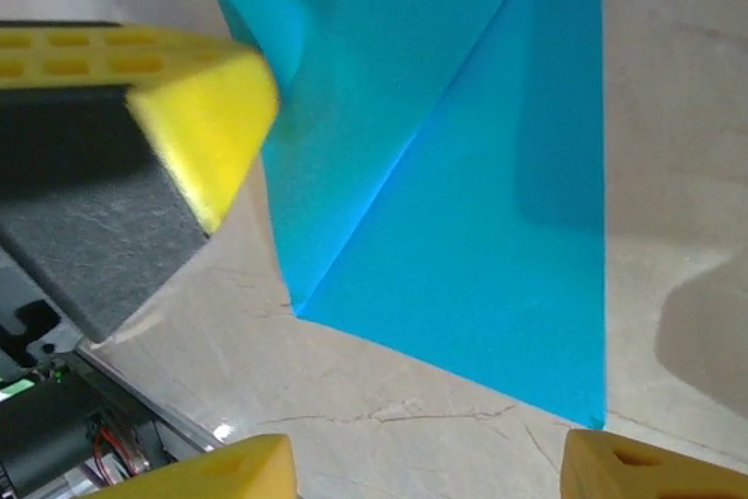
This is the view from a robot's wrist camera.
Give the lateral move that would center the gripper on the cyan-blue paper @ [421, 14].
Left 0.1 centimeters
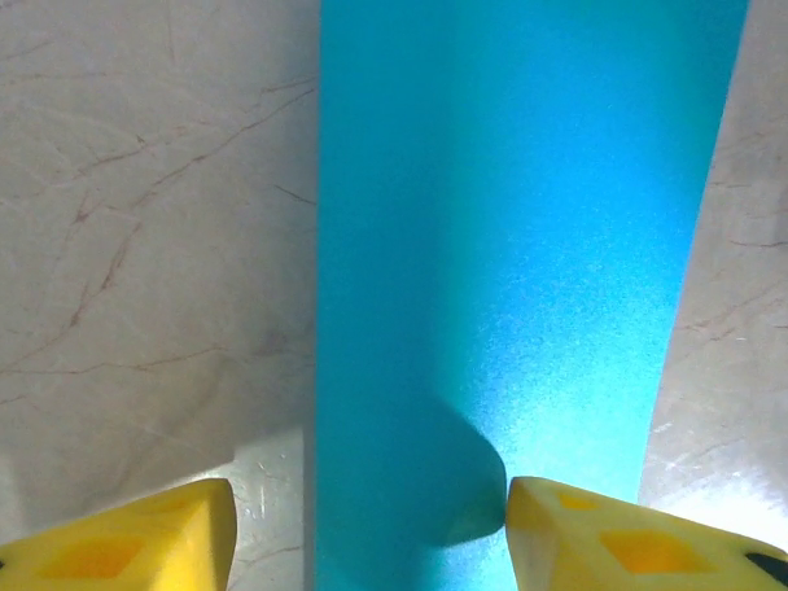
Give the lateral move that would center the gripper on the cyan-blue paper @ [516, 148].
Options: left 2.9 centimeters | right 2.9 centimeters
right 2.9 centimeters
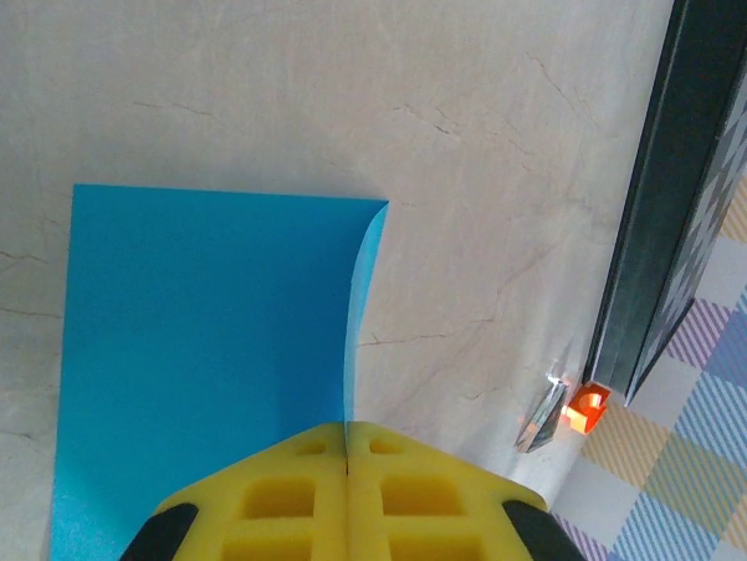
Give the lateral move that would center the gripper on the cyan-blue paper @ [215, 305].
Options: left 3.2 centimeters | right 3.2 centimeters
left 3.2 centimeters
